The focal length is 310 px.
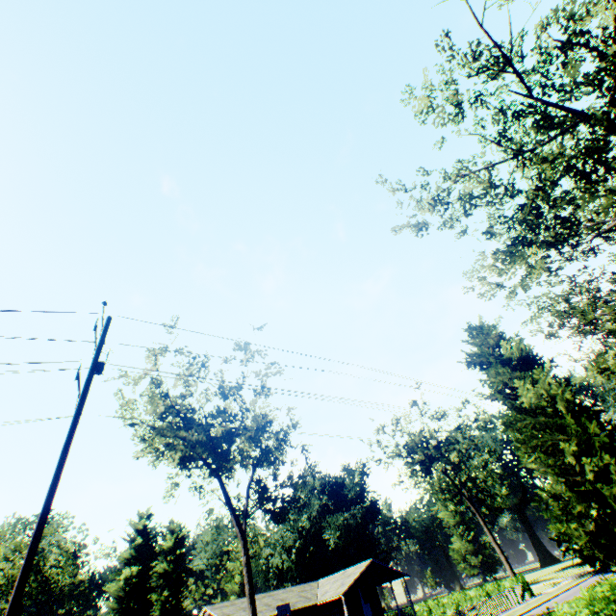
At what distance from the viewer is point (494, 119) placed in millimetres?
14305

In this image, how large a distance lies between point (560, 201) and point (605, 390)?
7993 centimetres

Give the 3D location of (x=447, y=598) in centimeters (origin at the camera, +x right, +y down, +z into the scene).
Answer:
(1665, 3474, 3688)

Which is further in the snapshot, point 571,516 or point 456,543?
point 456,543

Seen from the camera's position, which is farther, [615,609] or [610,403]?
[610,403]

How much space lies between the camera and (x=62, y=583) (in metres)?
62.6

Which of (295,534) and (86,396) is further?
(295,534)

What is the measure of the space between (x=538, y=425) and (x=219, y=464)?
2059 centimetres

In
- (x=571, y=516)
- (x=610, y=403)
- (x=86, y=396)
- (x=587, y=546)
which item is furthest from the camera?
(x=610, y=403)

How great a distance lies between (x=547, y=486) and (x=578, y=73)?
19127mm

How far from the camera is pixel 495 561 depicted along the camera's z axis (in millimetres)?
75625

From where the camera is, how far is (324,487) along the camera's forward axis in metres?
57.1

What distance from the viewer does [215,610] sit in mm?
31719

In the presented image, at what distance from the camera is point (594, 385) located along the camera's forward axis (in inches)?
2968

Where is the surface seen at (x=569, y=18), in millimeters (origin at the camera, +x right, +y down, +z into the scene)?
(10811, -11966, 12742)

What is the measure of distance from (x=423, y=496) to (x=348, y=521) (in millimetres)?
13458

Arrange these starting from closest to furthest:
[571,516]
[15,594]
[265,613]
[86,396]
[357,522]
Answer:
[15,594], [86,396], [571,516], [265,613], [357,522]

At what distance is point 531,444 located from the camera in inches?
701

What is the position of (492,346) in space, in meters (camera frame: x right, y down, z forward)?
(13.12, 2.71, 21.92)

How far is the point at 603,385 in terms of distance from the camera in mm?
75062

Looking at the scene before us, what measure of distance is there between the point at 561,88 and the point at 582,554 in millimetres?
22272

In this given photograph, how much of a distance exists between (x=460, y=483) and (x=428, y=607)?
15061 mm

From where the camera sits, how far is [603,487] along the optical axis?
1496 centimetres
